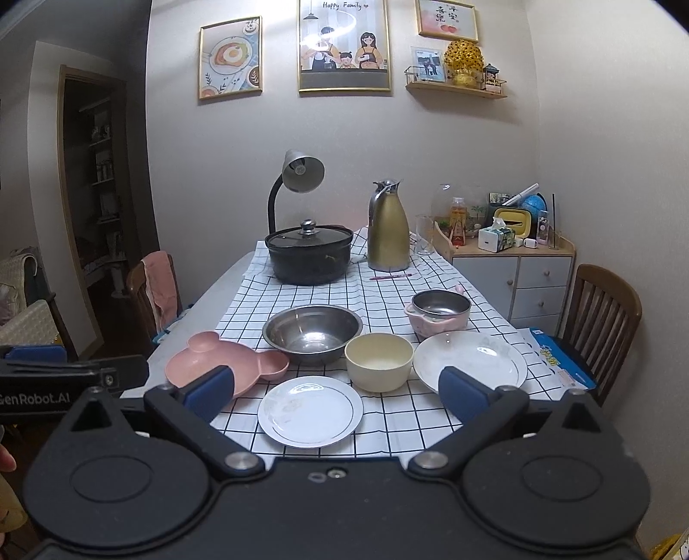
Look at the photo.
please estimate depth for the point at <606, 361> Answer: 0.820 m
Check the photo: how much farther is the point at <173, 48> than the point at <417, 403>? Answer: 0.543 m
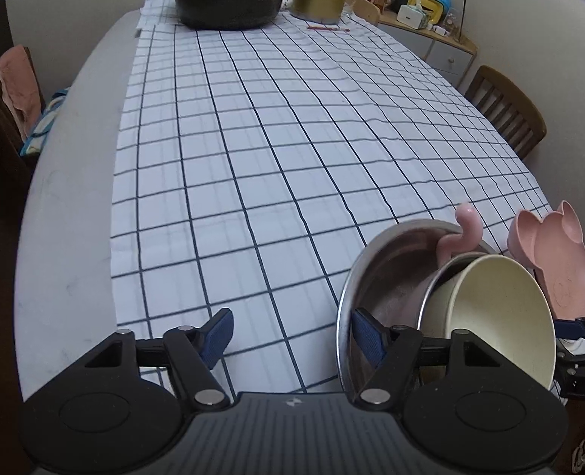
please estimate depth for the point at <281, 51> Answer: 0.435 m
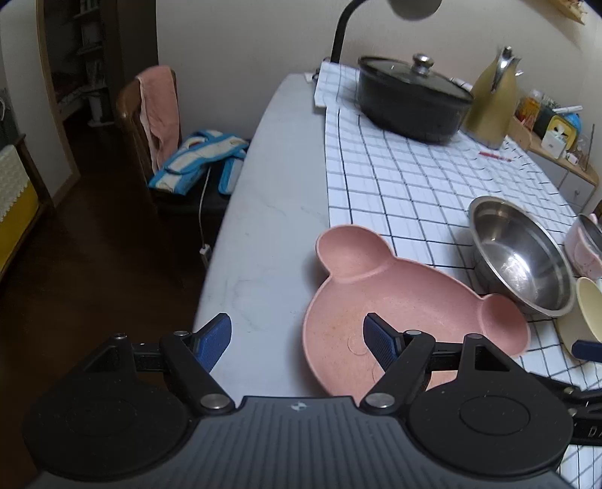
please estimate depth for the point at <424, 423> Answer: 0.048 m
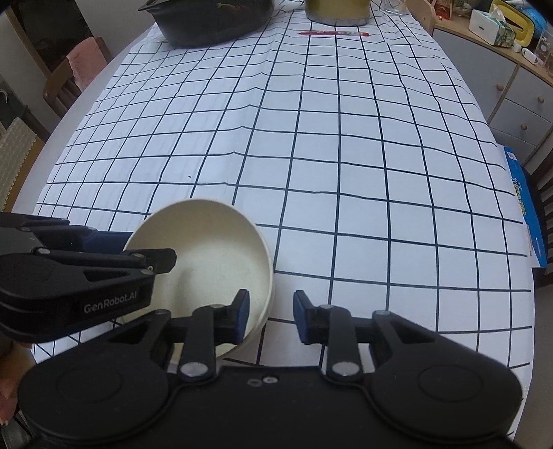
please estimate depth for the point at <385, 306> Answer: 0.182 m
